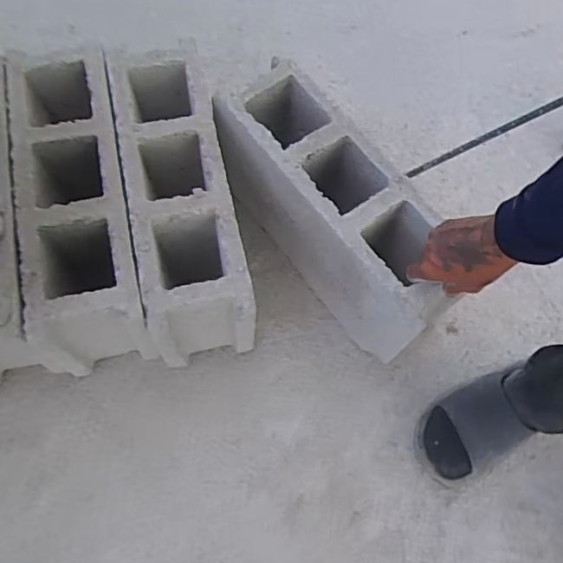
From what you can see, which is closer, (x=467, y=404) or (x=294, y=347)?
(x=467, y=404)

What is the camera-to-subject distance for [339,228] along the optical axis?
0.60m

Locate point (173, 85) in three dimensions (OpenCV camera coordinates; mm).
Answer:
(-153, -278, 723)

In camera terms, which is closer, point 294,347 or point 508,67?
point 294,347

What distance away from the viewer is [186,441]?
68.4 centimetres

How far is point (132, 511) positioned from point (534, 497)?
0.53m

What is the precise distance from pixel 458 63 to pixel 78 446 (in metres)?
0.91

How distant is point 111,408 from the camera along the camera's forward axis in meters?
0.69

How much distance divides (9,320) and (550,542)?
2.356 ft

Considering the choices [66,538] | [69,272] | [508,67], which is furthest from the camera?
[508,67]

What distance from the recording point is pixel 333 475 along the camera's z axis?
0.68m

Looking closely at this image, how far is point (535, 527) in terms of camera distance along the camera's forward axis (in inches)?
26.60

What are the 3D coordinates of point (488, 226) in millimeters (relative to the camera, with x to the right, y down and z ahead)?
(197, -52, 485)

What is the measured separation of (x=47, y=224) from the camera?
57.4 centimetres

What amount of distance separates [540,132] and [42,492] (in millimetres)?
943

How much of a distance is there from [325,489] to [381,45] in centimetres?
77.4

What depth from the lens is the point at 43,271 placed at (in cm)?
55.6

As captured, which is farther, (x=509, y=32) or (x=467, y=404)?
(x=509, y=32)

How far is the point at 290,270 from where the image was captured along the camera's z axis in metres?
0.77

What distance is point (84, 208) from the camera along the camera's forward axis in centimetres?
58.3

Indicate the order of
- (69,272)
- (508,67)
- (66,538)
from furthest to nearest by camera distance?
1. (508,67)
2. (66,538)
3. (69,272)

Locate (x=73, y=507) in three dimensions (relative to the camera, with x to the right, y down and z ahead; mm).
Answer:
(-264, 286, 646)

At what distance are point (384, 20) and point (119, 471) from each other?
2.936ft
